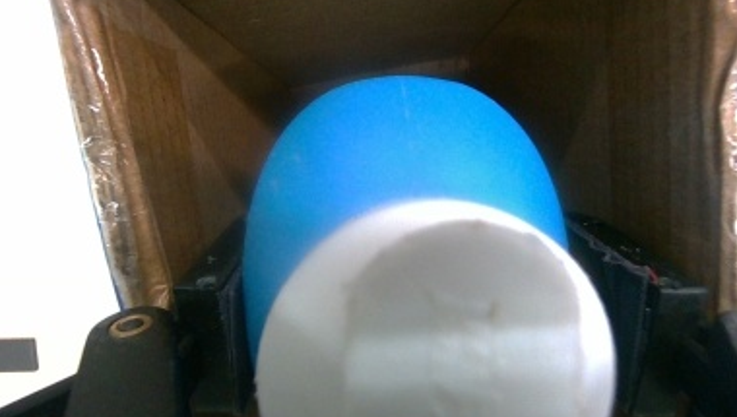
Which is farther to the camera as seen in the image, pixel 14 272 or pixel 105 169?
pixel 14 272

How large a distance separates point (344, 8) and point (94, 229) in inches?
8.51

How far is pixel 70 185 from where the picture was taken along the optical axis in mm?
244

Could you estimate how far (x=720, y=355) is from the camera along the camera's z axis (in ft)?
0.186

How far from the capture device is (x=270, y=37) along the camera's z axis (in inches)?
4.81

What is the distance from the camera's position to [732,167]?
6.3 centimetres

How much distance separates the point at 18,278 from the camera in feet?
0.839

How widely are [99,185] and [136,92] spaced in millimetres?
17

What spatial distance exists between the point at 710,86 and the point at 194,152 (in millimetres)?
93

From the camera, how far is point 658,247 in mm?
70

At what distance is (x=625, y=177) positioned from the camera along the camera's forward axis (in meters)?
0.087

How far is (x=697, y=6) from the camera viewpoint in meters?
0.064

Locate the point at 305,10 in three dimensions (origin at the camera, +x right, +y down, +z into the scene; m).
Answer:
(-0.016, -0.050, 0.107)

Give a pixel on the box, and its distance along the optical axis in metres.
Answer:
[352,24], 0.111 metres

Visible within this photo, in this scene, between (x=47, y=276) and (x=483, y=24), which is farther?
(x=47, y=276)

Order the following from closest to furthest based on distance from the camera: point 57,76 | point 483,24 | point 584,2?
point 584,2, point 483,24, point 57,76

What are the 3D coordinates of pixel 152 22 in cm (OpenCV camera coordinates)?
(-4.0, -3.5, 7.8)
